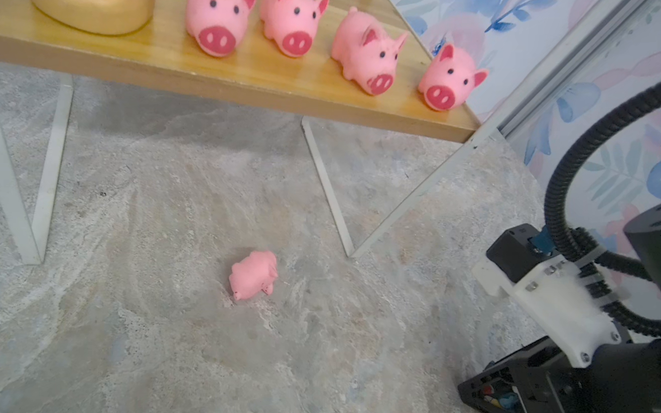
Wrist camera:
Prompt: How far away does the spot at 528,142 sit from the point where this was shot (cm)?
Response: roughly 79.6 centimetres

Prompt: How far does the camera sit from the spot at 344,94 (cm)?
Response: roughly 21.0 centimetres

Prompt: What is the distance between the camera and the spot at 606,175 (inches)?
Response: roughly 27.0 inches

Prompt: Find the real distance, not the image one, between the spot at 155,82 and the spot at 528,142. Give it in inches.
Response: roughly 31.5 inches

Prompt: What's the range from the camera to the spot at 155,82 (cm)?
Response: roughly 15.2 centimetres

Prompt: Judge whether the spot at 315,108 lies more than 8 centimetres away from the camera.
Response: yes

